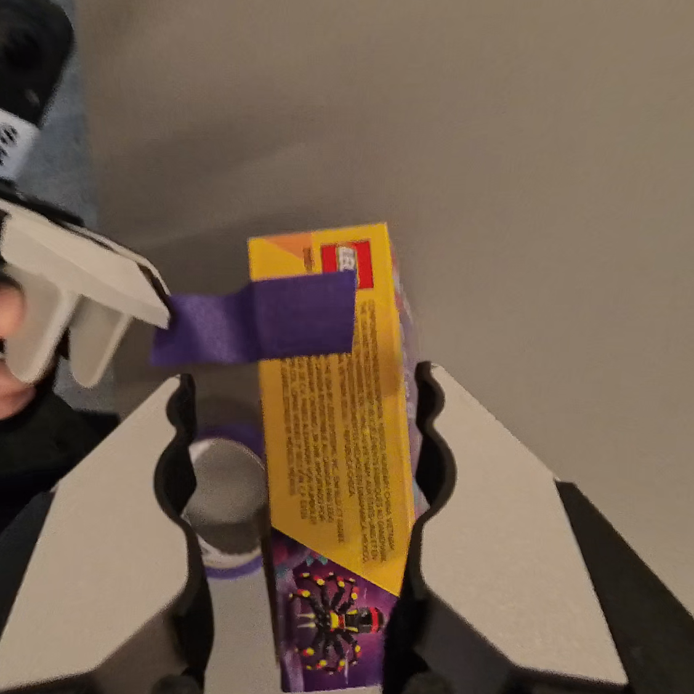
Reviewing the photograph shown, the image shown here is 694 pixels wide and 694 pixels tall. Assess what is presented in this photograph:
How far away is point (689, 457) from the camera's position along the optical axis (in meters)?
0.270

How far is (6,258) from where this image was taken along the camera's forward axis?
167 mm

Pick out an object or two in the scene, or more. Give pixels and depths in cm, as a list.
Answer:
- colourful toy-brick box (337, 465): 15.4 cm
- purple tape strip (231, 327): 16.0 cm

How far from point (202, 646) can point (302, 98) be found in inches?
13.44

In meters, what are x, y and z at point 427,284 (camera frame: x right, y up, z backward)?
(0.045, 0.033, -0.312)

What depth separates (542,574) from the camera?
0.072 meters

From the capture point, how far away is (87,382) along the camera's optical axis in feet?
0.659

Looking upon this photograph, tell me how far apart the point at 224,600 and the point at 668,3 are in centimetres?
43.0

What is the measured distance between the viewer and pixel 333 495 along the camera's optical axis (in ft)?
0.501

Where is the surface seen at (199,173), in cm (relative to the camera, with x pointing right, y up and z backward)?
(-10.5, 11.4, -35.5)

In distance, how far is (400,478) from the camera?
153 millimetres

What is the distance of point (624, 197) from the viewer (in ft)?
0.975

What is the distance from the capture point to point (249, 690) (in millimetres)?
295
